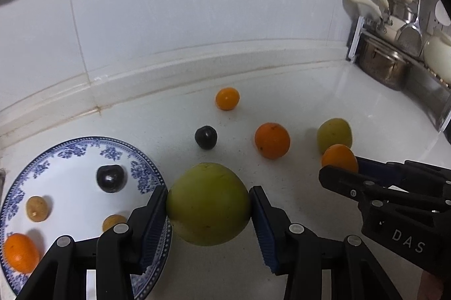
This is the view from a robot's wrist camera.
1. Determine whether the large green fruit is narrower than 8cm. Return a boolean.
True
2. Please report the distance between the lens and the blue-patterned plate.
Roughly 19.5cm
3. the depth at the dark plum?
Roughly 17.6cm
